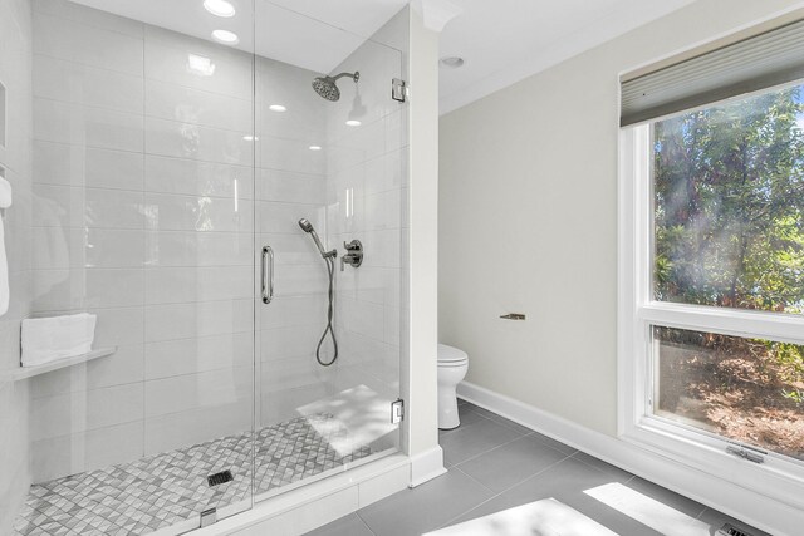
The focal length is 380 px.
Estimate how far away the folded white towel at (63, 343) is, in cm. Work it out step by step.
Edges: (20, 343), (94, 335)
Actual size ≈ 30.9 cm
Size in pixels = √((94 - 20)² + (343 - 335)²) = 74 px
Depth = focal length × actual size / size in pixels = 380 × 30.9 / 74 = 158.7 cm
